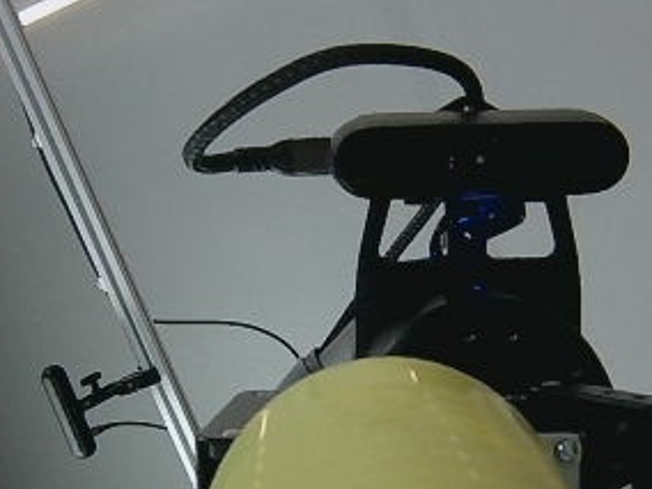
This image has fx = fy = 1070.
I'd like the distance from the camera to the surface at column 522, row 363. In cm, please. 29.5
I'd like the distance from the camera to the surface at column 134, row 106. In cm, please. 261.3
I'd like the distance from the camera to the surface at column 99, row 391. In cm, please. 134.9
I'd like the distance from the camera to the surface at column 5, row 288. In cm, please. 269.0
